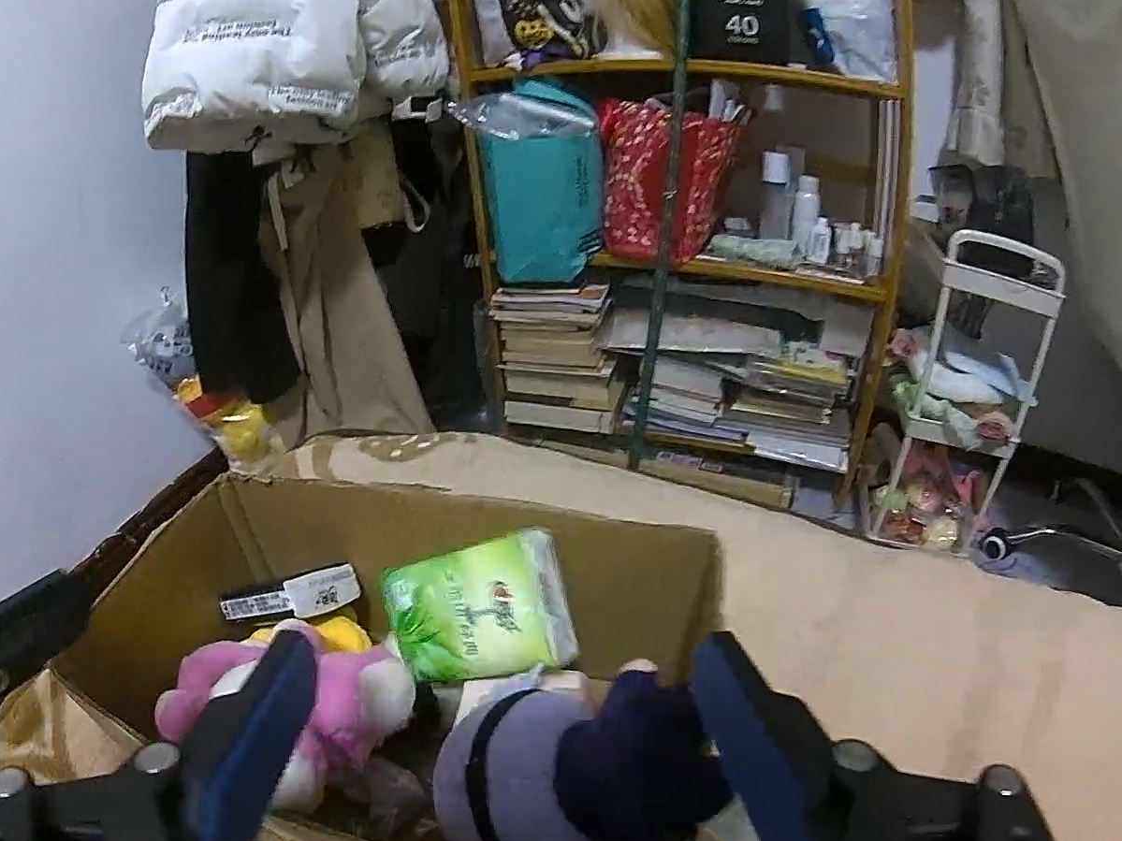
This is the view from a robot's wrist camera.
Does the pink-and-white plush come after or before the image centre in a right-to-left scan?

After.

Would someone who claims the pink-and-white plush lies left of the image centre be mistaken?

No.

